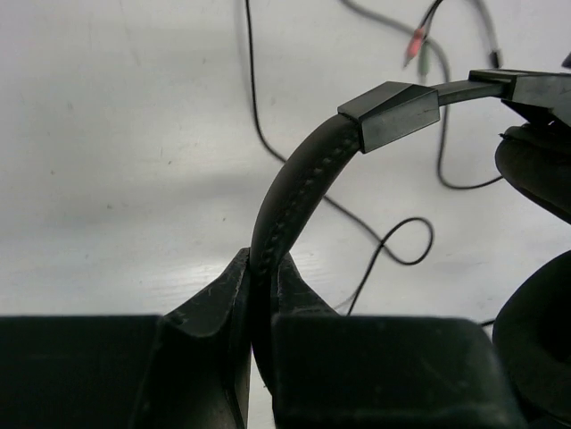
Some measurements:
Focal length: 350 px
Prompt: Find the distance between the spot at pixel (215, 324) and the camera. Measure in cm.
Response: 7.0 centimeters

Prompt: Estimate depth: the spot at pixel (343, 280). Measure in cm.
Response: 36.6 centimeters

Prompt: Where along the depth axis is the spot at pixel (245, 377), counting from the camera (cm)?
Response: 9.7 centimeters

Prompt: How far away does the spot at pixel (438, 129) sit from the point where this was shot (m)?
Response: 0.396 meters

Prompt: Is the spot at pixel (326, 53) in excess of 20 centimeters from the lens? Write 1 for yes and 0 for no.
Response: 1

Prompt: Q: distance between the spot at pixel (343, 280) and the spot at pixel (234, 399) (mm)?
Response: 302 millimeters

